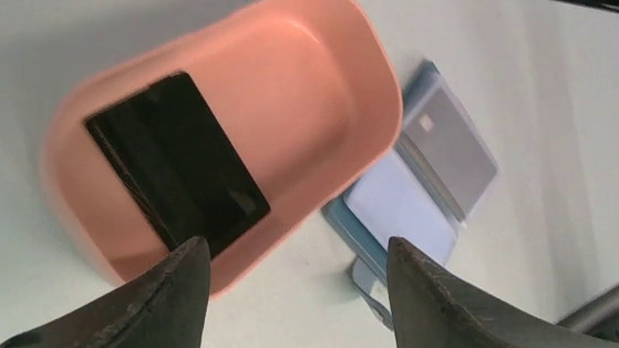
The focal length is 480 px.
Question: Please tell me the depth of the black credit card near (157, 135) as seen from the camera. Use centimetres. Round it. Don't use digits.
Answer: Twenty-three centimetres.

Question: Distance between the pink oval tray near (288, 67) and the black credit card near (157, 135) please
Use centimetres. Round it. Don't use digits.
Answer: Nine centimetres.

Question: Report the depth value at the pink oval tray near (288, 67). Use centimetres. Round it. Don't use digits.
Answer: Twenty-eight centimetres.

Question: Edge to edge, how wide is the black credit card near (157, 135) (centimetres)? Round it. Don't use digits.
Answer: Six centimetres.

Question: The black credit card near (157, 135) — real length (centimetres)? Round it. Don't use digits.
Answer: Nine centimetres.

